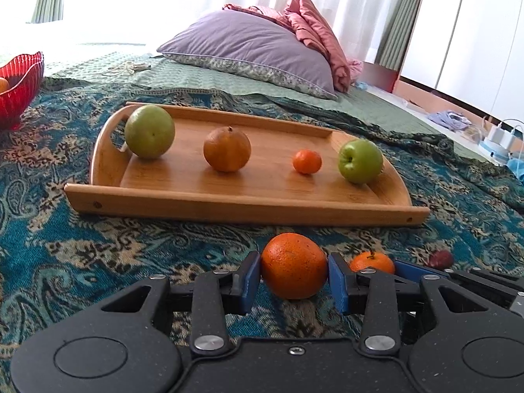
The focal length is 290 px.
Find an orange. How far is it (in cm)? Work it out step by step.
Location: (294, 266)
Edge pixels: (294, 233), (294, 299)
Apparent size = 299 − 233 = 66 px
Physical size ≈ 3.3 cm
Depth = focal length × physical size ÷ apparent size = 290 × 3.3 ÷ 66 = 14.5 cm
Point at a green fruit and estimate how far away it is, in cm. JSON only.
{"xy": [149, 129], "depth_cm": 26.1}
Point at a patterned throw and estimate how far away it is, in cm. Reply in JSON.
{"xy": [54, 261], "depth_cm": 14.5}
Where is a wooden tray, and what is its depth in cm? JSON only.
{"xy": [214, 201], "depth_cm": 23.1}
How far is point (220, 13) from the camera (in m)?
0.984
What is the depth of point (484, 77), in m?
1.120
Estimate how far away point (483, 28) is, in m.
1.073
